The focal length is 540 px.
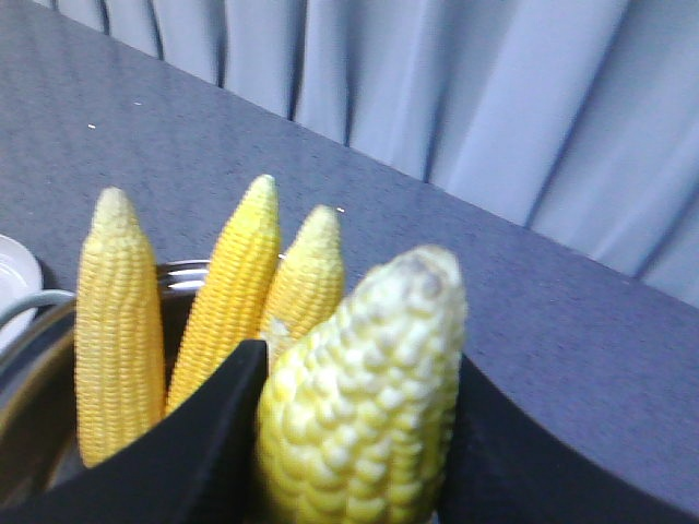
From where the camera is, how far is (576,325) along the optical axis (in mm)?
533

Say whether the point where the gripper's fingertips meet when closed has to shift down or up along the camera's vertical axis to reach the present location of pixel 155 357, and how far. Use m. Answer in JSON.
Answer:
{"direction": "down", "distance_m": 0.041}

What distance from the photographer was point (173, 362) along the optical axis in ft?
1.24

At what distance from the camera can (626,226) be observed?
1.792ft

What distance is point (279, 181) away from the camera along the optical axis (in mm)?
648

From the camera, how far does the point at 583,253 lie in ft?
1.97

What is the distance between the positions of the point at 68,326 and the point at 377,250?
0.32m

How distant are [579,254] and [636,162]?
0.411ft

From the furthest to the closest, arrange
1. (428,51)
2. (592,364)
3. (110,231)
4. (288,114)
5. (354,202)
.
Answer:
(288,114)
(354,202)
(428,51)
(592,364)
(110,231)

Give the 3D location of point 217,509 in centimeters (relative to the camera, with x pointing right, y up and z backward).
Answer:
(-1.8, -3.6, -7.5)

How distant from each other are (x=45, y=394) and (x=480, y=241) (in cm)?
43.7

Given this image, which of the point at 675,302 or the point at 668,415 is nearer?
the point at 668,415

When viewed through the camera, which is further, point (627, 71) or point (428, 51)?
point (428, 51)

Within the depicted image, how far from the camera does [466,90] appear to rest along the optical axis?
568mm

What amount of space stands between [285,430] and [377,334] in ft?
0.07

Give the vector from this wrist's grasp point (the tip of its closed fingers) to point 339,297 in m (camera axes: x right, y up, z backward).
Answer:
(-0.008, -0.001, -0.196)

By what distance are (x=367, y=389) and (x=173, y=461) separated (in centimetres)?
3.0

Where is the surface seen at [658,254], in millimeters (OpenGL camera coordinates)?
(312, -11, -558)

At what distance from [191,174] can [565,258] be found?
438 mm

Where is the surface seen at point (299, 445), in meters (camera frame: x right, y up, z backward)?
(-0.008, -0.032, -0.087)

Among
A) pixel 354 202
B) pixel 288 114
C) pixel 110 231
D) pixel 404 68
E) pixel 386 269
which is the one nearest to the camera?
pixel 386 269

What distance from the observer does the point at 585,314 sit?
543mm

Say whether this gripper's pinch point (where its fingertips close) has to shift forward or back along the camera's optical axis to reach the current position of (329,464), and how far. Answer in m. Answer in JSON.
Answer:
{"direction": "back", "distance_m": 0.036}

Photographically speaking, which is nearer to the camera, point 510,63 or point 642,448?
point 642,448

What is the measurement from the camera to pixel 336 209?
0.62 m

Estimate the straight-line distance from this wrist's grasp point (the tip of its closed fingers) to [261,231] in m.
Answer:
0.22

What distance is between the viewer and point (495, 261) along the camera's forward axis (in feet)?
1.92
